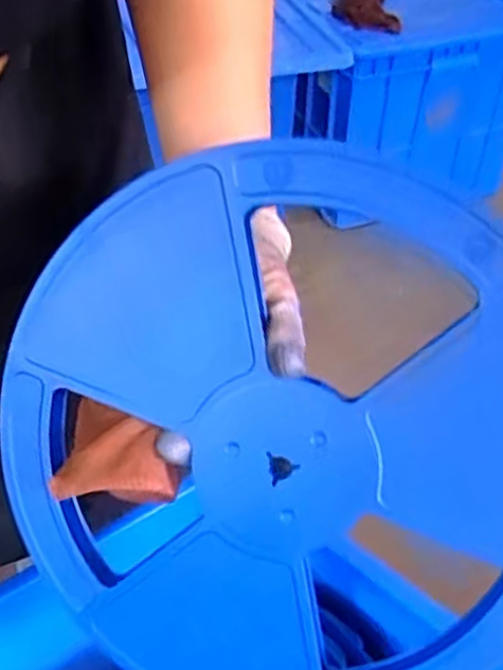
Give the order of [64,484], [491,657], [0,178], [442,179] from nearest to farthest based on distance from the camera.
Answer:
[491,657], [64,484], [0,178], [442,179]

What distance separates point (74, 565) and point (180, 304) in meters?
0.17

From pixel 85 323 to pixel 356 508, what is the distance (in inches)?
7.01

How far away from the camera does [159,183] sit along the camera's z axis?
379 millimetres

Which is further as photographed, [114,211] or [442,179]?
[442,179]

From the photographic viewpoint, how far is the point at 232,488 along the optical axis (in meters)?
0.39

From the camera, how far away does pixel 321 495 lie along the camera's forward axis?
1.234 feet

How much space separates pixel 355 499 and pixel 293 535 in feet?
0.13

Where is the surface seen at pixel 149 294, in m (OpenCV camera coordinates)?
(-0.054, -0.018, 0.387)

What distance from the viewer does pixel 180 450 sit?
387 millimetres

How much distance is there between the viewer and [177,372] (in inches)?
15.20

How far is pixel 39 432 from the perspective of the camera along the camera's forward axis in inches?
16.07

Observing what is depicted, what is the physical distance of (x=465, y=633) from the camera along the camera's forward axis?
0.37m

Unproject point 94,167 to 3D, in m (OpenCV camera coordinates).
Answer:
(-0.112, -0.114, 0.538)

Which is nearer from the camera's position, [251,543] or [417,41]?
[251,543]

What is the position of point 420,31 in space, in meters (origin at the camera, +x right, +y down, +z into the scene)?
(0.354, -0.613, 1.609)

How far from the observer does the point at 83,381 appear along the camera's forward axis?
396 millimetres

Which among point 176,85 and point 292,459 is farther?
point 176,85

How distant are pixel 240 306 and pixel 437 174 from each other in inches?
51.81

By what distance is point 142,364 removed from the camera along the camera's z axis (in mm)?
390

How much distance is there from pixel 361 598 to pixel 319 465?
0.23 metres

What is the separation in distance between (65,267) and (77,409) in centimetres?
8.7

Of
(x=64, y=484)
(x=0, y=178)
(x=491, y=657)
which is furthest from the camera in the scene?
(x=0, y=178)
